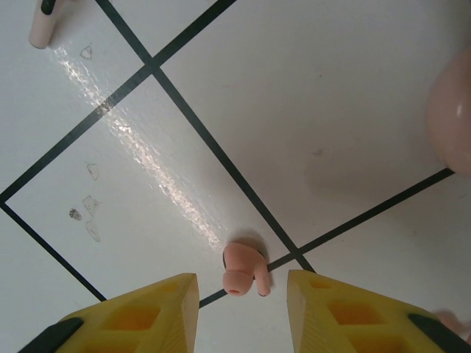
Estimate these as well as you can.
Relative to the disc, is steering to the left a move toward or away from it?
(A) toward
(B) away from
Answer: (B) away from
Calling sorted(objects, key=lambda o: o.y) on pixel coordinates with y pointing down, which is first, the disc or the earbud at 241,268?
(A) the earbud
(B) the disc
Answer: (B) the disc
Which side of centre would the disc appear on in a copy of this photo wrongly mirrored left-to-right twice, right or left?
(A) right
(B) left
Answer: (A) right
If rows were numbered upward starting from the bottom edge, which of the disc or the earbud at 241,268 would be in a higher-numbered row?
(A) the earbud
(B) the disc
Answer: (B) the disc
